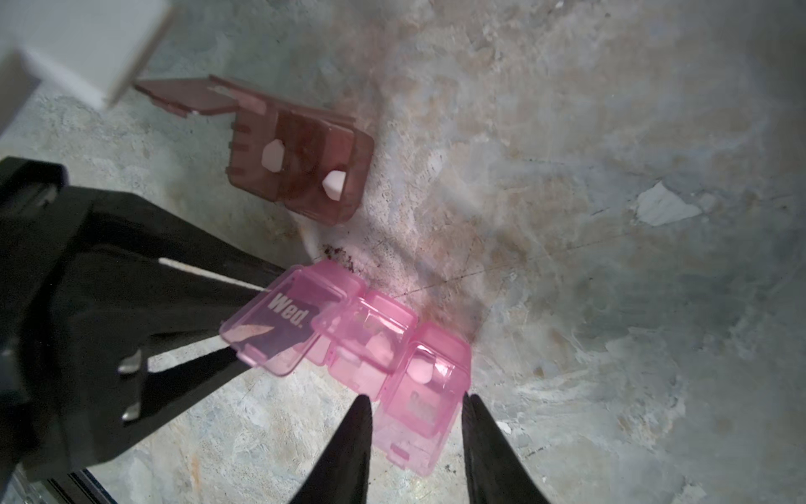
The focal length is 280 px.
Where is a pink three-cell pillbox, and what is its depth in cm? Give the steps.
Pixel: (317, 317)
Edge pixels: (264, 290), (454, 419)
Size in pixels = √((454 − 264)² + (419 − 290)²) = 230 px
Real size ≈ 8.3 cm
Distance = focal length × real size / size in pixels = 280 × 8.3 / 230 = 10.1 cm
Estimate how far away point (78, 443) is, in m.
0.08
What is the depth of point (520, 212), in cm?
11.9
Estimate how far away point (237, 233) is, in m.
0.15
